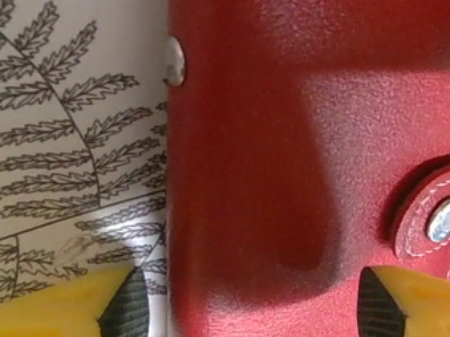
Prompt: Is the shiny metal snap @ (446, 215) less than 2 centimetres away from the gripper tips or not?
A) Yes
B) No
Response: B) No

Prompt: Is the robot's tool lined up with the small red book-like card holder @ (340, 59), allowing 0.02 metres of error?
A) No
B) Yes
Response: A) No

